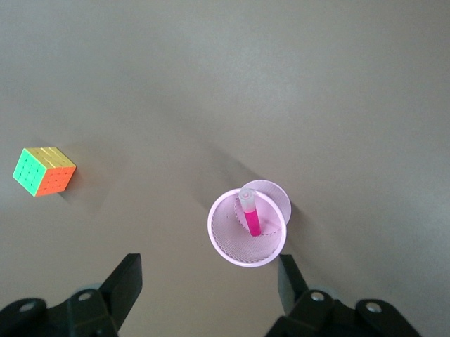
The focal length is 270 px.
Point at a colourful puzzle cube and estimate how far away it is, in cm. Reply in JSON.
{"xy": [44, 171], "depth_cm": 43.9}
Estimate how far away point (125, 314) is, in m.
0.129
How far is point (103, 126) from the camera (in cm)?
46.4
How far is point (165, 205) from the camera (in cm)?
44.3
